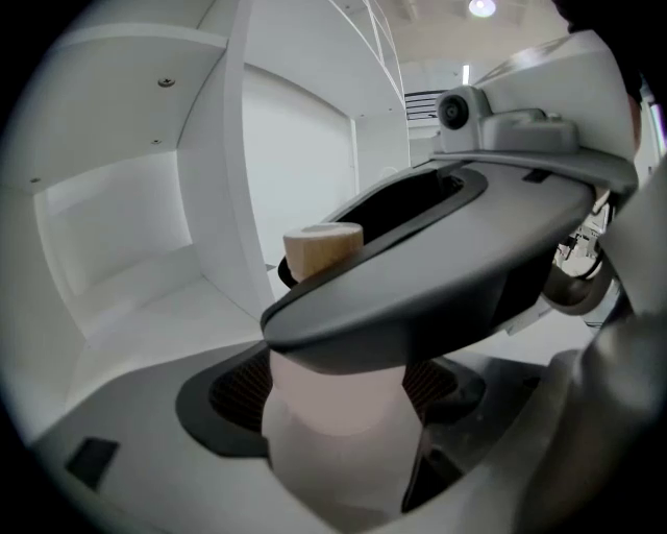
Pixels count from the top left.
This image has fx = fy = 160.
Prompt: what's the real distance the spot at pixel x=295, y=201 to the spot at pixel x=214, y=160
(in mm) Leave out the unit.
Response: 389

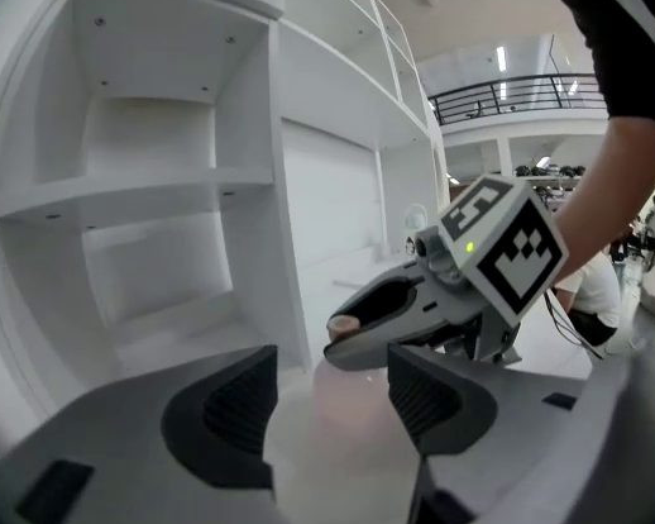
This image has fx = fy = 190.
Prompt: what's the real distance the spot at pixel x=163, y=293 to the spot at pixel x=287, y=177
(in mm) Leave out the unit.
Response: 406

